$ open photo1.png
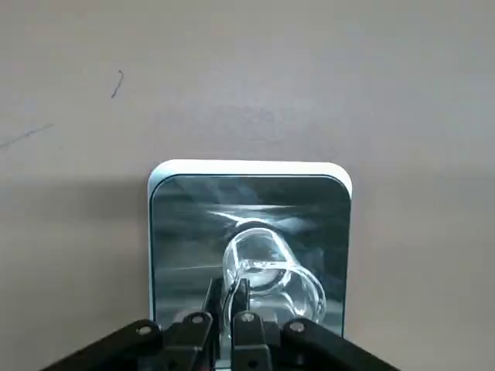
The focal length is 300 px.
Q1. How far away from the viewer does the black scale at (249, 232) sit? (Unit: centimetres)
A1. Roughly 20.3 centimeters.

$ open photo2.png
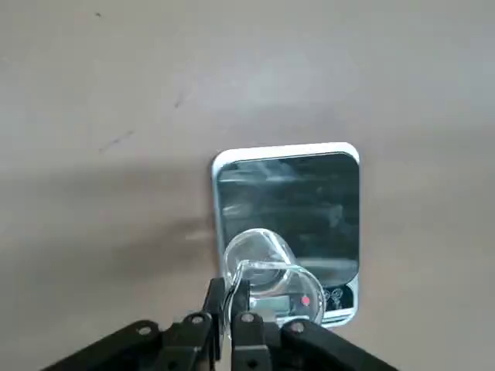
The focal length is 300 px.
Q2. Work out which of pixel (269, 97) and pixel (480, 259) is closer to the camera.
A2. Pixel (269, 97).

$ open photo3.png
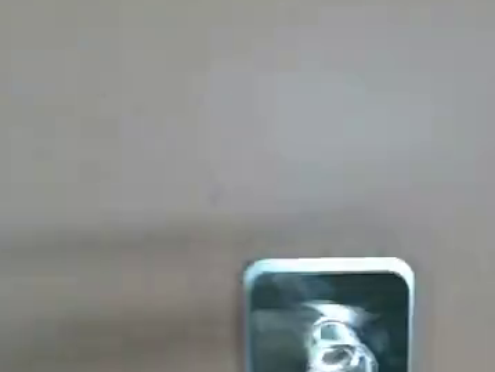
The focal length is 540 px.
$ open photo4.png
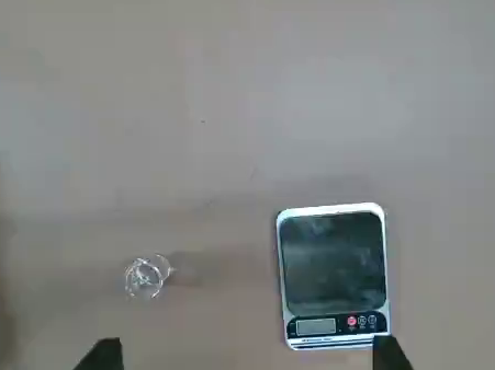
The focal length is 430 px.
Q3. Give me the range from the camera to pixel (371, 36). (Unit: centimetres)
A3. Roughly 56.3 centimeters.

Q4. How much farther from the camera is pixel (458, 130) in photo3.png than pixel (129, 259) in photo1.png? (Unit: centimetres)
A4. 24.1 centimeters.

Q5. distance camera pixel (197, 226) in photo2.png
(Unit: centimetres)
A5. Roughly 30.8 centimeters.

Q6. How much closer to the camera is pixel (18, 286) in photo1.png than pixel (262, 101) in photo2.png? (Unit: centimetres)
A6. 7.0 centimeters.

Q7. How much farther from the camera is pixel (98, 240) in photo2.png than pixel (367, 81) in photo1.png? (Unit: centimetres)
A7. 6.8 centimeters.

